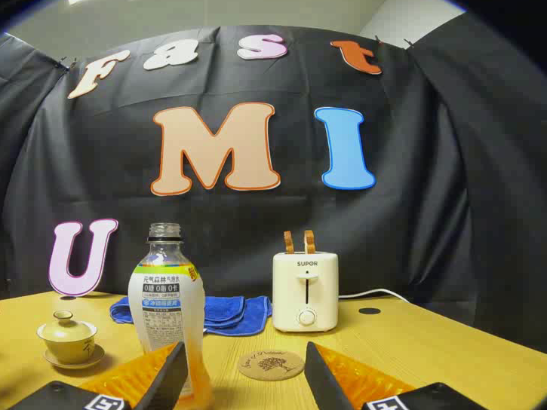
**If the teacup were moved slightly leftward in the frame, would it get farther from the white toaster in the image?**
yes

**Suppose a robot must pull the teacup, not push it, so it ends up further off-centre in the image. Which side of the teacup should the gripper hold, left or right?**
left

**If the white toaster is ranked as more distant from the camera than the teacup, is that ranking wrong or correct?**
correct

